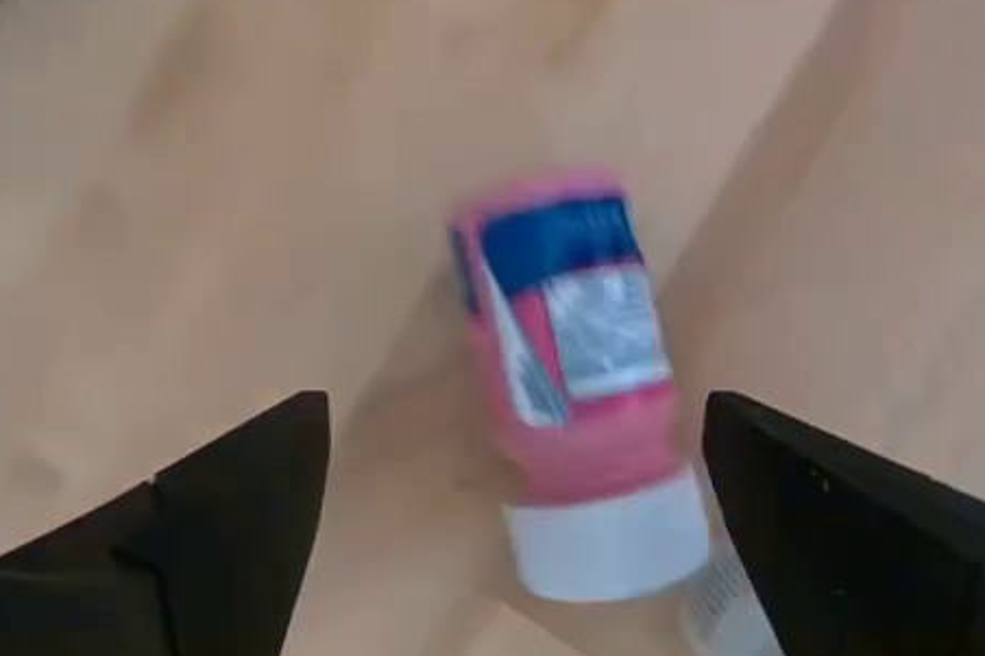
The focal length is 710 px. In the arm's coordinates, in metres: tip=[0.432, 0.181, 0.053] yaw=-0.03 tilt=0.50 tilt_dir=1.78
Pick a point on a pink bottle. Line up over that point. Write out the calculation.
Pink bottle: at (563, 336)
Where the gripper would land: (533, 411)
Error right in the picture ≈ 0.006 m
Error up in the picture ≈ 0.013 m
Picture right, in the arm's axes = (cos(yaw), sin(yaw)) = (cos(-0.03), sin(-0.03)) = (1.000, -0.030)
Picture up, in the arm's axes = (-sin(yaw), cos(yaw)) = (0.030, 1.000)
Move = error right * picture right + error up * picture up = 0.006 * (1.000, -0.030) + 0.013 * (0.030, 1.000) = (0.006, 0.013) m
Target = tip + move = (0.432, 0.181) + (0.006, 0.013) = (0.438, 0.194) m
Distance to move = sqrt(0.006^2 + 0.013^2) = 0.014 m
Lined up before moving (within 0.02 m)? 0.014 < 0.02, so yes
